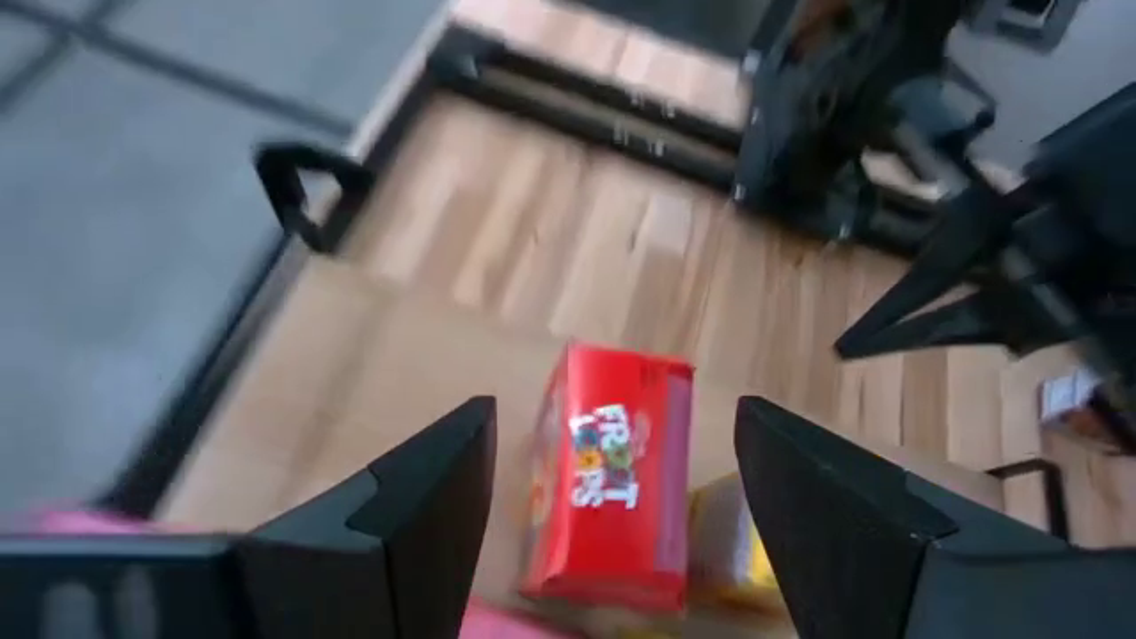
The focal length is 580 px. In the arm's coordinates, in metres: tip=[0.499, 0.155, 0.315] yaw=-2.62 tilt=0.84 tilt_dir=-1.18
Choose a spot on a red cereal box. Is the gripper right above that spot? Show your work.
Red cereal box: at (606, 558)
Going straight down, the gripper lands at: (579, 490)
Offset right in the image: about 0.007 m
Offset up in the image: about -0.018 m
Image right, in the arm's axes = (cos(yaw), sin(yaw)) = (cos(-2.62), sin(-2.62)) = (-0.867, -0.498)
Image up, in the arm's axes = (-sin(yaw), cos(yaw)) = (0.498, -0.867)
Move = offset right * image right + offset up * image up = 0.007 * (-0.867, -0.498) + (-0.018) * (0.498, -0.867) = (-0.015, 0.012) m
New position = tip + move = (0.499, 0.155) + (-0.015, 0.012) = (0.484, 0.167) m
Distance to move = sqrt((-0.015)^2 + 0.012^2) = 0.019 m
Lined up (within 0.02 m)? 0.019 < 0.02, so yes
